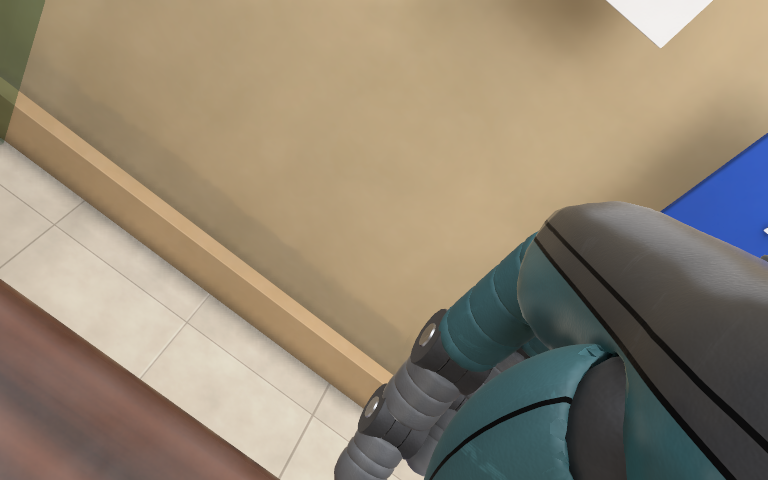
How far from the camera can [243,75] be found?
47.05 inches

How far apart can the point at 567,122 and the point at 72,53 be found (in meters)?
0.907

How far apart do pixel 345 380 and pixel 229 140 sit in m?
0.522

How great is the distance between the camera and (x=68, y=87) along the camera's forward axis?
4.405 feet

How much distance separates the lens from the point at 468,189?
46.36 inches

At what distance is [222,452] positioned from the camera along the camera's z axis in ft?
1.136

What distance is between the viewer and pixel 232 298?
1.361m

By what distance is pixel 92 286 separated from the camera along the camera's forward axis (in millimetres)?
1247

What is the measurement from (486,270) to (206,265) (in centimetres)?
53.2

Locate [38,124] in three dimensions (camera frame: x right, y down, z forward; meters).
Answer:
(-0.629, -0.210, 1.262)

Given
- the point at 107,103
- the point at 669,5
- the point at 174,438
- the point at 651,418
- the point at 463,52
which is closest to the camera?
the point at 651,418

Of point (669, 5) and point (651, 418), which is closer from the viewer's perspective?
point (651, 418)

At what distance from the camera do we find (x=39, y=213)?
1.272 m

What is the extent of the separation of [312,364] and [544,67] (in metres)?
0.736

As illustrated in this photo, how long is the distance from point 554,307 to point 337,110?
1.091 meters

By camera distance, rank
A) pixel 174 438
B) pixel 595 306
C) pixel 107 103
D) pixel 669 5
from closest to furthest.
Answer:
pixel 595 306, pixel 174 438, pixel 669 5, pixel 107 103

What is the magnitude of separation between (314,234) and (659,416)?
50.77 inches

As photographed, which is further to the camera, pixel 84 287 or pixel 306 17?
pixel 84 287

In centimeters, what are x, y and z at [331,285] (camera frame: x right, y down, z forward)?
(-10.7, 9.3, 141.5)

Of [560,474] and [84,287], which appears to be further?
[84,287]

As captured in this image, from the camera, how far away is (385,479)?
17.9cm

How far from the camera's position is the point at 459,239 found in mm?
1243

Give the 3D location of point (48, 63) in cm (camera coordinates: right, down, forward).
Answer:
(-64.1, -33.7, 132.5)
